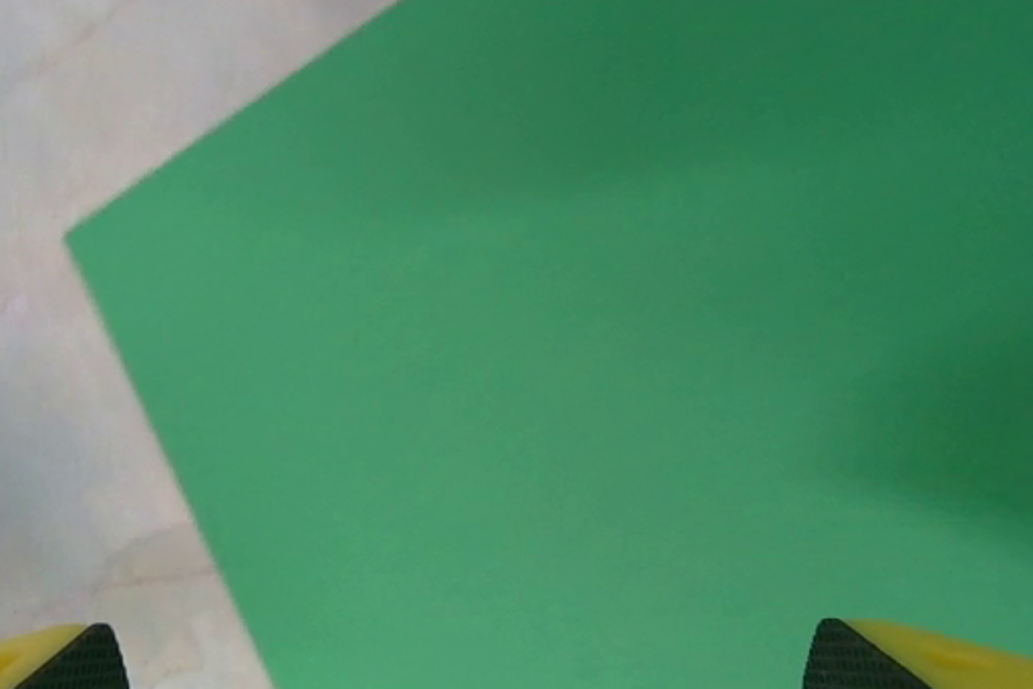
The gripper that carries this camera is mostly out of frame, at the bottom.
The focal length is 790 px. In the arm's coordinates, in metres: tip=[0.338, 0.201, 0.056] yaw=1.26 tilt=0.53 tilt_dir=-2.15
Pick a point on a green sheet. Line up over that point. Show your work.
Green sheet: at (625, 325)
Where the gripper would land: (602, 495)
Gap right in the picture ≈ 0.003 m
Gap up in the picture ≈ 0.029 m
Picture right, in the arm's axes = (cos(yaw), sin(yaw)) = (cos(1.26), sin(1.26)) = (0.306, 0.952)
Picture up, in the arm's axes = (-sin(yaw), cos(yaw)) = (-0.952, 0.306)
Move = gap right × picture right + gap up × picture up = 0.003 × (0.306, 0.952) + 0.029 × (-0.952, 0.306) = (-0.027, 0.012) m
New position = tip + move = (0.338, 0.201) + (-0.027, 0.012) = (0.311, 0.213) m
Length of the move = √((-0.027)² + 0.012²) = 0.030 m
Lined up already (within 0.02 m)? 0.030 ≥ 0.02, so no
